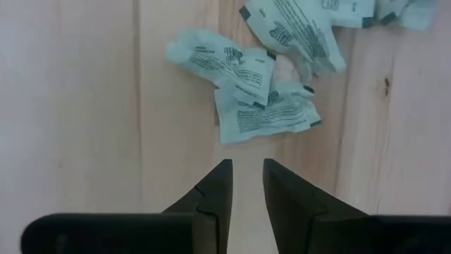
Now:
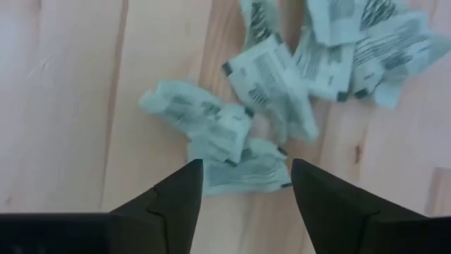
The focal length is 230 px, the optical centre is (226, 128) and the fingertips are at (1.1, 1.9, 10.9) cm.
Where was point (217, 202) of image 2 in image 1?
[250, 146]
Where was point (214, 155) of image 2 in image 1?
[242, 100]
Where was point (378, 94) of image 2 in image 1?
[406, 17]
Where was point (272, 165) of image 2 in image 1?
[299, 104]
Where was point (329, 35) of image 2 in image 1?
out of view
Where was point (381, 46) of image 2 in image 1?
out of view
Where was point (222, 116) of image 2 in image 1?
[245, 60]
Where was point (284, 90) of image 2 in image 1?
[306, 24]
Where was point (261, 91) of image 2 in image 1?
[282, 28]
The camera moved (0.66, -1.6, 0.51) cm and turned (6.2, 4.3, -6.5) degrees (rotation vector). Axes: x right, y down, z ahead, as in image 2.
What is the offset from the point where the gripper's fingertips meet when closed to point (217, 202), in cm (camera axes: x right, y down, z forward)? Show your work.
In image 1: (250, 146)
Lens distortion: small
Without the rotation = (250, 146) rotated by (-6.2, -4.3, 6.5) degrees = (229, 173)
Shift in y = 173 - 202 = -29 px
Pixels from centre = 173 - 128 = 45 px
Depth = (focal length * move down - pixels from centre * move ahead) / shift = (230 * (-1.6) - 45 * 0.51) / (-29) = (-368 - 22.95) / (-29) = -390.95 / (-29) = 13.5 cm
Right of the camera = (x - centre x) * depth / focal length = (217 - 226) * 13.5 / 230 = -0.5 cm
Down from the camera = (y - centre y) * depth / focal length = (202 - 128) * 13.5 / 230 = 4.3 cm
From the fingertips = (right, down, depth) - fingertips = (-0.5, 4.3, 13.5) - (1.1, 1.9, 10.9) = (-1.6, 2.4, 2.6) cm
Between the fingers? no
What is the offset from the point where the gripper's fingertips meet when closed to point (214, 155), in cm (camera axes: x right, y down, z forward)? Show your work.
In image 1: (242, 100)
Lens distortion: small
Without the rotation = (242, 100) rotated by (-6.2, -4.3, 6.5) degrees = (226, 126)
Shift in y = 126 - 155 = -29 px
Pixels from centre = 126 - 128 = -2 px
Depth = (focal length * move down - pixels from centre * move ahead) / shift = (230 * (-1.6) - (-2) * 0.51) / (-29) = (-368 - (-1.02)) / (-29) = -366.98 / (-29) = 12.7 cm
Right of the camera = (x - centre x) * depth / focal length = (214 - 226) * 12.7 / 230 = -0.7 cm
Down from the camera = (y - centre y) * depth / focal length = (155 - 128) * 12.7 / 230 = 1.5 cm
From the fingertips = (right, down, depth) - fingertips = (-0.7, 1.5, 12.7) - (1.1, 1.9, 10.9) = (-1.8, -0.4, 1.8) cm
Between the fingers? no
